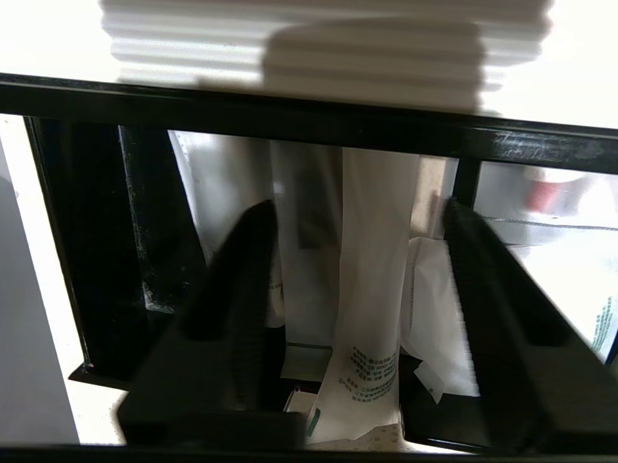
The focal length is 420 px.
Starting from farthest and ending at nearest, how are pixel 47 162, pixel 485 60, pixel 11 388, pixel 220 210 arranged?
pixel 11 388
pixel 220 210
pixel 47 162
pixel 485 60

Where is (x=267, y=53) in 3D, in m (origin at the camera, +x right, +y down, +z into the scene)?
(-0.009, -0.038, 0.090)

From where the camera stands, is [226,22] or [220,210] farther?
[220,210]

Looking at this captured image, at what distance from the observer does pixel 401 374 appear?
0.153 meters

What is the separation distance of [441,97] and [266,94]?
0.038m

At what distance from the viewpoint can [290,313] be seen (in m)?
0.161

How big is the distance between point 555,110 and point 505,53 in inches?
0.63

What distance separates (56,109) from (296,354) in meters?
0.115

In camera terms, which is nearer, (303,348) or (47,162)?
(47,162)

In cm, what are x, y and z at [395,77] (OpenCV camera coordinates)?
(1.8, -3.2, 8.7)

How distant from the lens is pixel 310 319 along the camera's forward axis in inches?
6.33

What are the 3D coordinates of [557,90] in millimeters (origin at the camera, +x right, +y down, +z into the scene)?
(50, -28, 82)

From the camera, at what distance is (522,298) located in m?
0.097

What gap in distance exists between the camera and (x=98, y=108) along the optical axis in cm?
10.1

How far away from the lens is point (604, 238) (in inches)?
4.95

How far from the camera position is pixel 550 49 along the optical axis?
0.080 metres

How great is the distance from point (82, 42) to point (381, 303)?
107 mm

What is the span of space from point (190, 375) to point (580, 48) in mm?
97

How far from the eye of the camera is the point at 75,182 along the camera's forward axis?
5.61 inches

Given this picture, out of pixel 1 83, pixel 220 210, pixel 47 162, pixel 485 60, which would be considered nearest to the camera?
pixel 485 60

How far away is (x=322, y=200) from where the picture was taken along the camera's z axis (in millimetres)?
139

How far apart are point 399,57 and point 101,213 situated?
0.402ft
